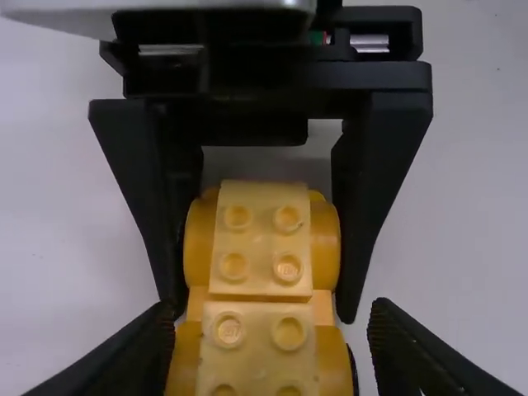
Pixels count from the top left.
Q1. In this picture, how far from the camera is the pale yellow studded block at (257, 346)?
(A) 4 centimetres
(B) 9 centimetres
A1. (B)

